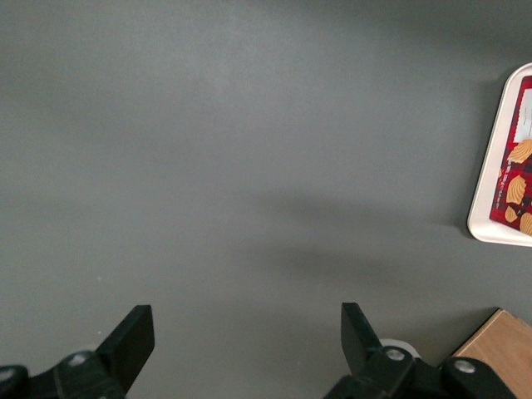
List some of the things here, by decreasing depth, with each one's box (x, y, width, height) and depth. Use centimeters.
1. brown wooden block: [453, 309, 79, 90], 51.3 cm
2. white tray: [468, 63, 64, 183], 51.2 cm

